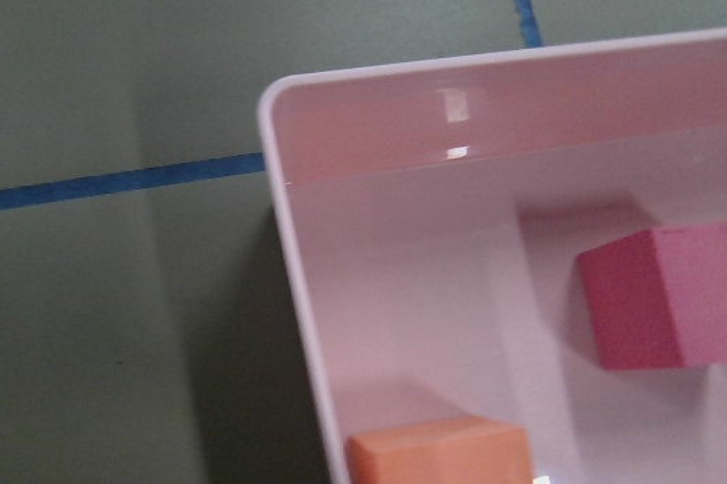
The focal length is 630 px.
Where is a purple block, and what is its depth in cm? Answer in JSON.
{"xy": [657, 282], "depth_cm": 27.0}
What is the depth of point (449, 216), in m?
0.325
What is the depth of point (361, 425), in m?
0.306
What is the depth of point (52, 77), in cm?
32.0
